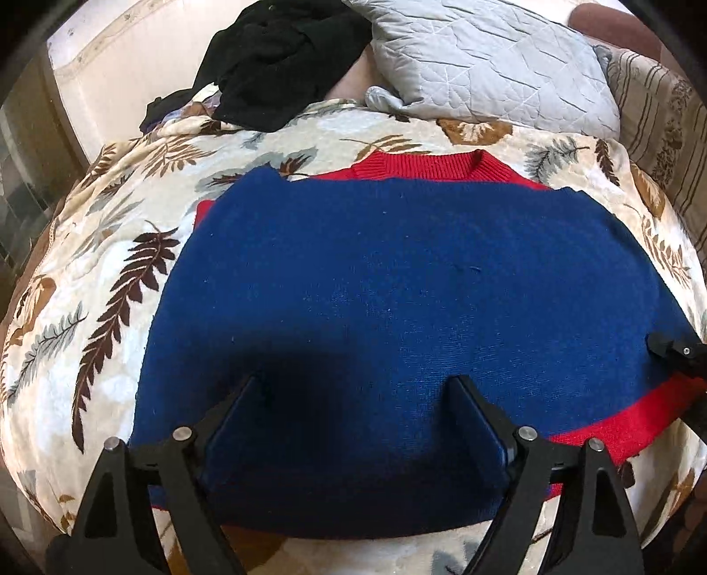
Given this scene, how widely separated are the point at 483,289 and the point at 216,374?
0.136 metres

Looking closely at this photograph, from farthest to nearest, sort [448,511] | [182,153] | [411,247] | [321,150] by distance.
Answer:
[182,153] → [321,150] → [411,247] → [448,511]

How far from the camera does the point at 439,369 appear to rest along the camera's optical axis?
108mm

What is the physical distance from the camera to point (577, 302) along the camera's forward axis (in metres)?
0.121

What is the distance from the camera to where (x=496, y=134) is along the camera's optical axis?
0.291m

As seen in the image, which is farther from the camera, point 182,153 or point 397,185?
point 182,153

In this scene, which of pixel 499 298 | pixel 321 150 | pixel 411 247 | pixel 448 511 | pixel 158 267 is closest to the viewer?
pixel 448 511

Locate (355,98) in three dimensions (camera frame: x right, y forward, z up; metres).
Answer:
(0.006, 0.409, 0.392)

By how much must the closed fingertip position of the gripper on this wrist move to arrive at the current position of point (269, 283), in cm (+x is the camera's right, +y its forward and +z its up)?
(-4.4, 0.8, 4.6)

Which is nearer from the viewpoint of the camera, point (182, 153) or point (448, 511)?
point (448, 511)

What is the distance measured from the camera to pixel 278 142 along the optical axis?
12.39 inches

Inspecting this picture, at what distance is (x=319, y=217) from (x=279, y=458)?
0.463ft

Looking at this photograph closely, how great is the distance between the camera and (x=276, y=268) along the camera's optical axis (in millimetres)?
144

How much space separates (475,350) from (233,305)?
120 millimetres

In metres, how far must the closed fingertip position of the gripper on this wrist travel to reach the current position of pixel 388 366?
0.027

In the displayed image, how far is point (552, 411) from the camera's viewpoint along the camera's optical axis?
9.3 cm

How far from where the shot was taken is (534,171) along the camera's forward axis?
26.0 centimetres

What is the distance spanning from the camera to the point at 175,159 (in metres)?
0.319

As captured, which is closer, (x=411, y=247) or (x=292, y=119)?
(x=411, y=247)

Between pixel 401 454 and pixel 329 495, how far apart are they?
0.107 ft

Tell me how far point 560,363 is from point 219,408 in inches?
5.96

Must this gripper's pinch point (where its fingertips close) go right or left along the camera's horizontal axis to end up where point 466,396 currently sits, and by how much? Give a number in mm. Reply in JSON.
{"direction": "right", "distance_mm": 41}

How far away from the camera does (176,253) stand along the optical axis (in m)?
0.198

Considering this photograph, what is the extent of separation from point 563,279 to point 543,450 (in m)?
0.119

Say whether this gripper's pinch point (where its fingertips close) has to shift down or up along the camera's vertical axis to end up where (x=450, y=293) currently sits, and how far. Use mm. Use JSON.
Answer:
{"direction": "up", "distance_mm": 40}

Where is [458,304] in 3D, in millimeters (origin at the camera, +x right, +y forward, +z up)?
(52, 125, 0)

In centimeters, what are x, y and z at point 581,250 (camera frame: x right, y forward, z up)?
(16.7, 14.3, 4.0)
